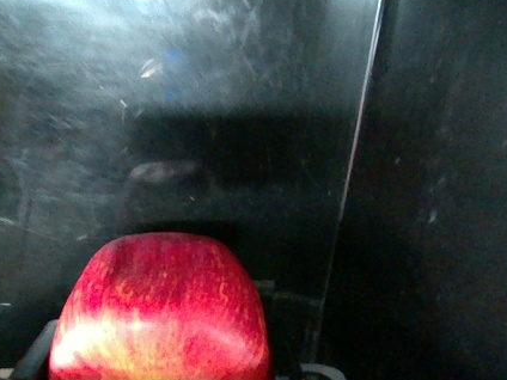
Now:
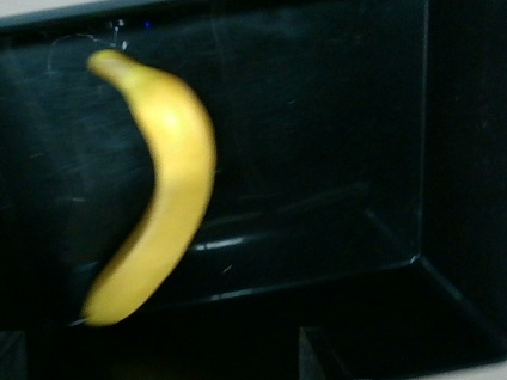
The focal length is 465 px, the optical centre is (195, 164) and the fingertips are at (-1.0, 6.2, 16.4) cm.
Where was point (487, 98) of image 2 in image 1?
[444, 165]
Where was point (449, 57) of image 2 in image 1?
[396, 84]
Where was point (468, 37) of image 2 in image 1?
[431, 46]
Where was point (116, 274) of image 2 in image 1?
out of view
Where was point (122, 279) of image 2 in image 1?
out of view
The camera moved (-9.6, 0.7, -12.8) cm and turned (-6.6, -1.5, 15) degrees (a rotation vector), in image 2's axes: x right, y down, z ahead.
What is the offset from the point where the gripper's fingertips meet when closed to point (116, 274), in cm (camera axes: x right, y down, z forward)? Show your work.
In image 1: out of view, so can't triangulate
Depth ≈ 30.6 cm
Right of the camera = (x - centre x) * depth / focal length = (116 - 195) * 30.6 / 465 = -5.2 cm
Down from the camera = (y - centre y) * depth / focal length = (274 - 164) * 30.6 / 465 = 7.2 cm
Offset = (right, down, depth) - fingertips = (-5.2, 7.2, 30.6) - (-1.0, 6.2, 16.4) = (-4.2, 1.0, 14.2) cm
Between the fingers? no
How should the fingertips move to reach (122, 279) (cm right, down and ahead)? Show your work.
In image 1: out of view, so can't triangulate
Depth ≈ 30.6 cm
Right of the camera = (x - centre x) * depth / focal length = (122 - 195) * 30.6 / 465 = -4.8 cm
Down from the camera = (y - centre y) * depth / focal length = (279 - 164) * 30.6 / 465 = 7.6 cm
Offset = (right, down, depth) - fingertips = (-4.8, 7.6, 30.6) - (-1.0, 6.2, 16.4) = (-3.8, 1.4, 14.2) cm
Between the fingers? no
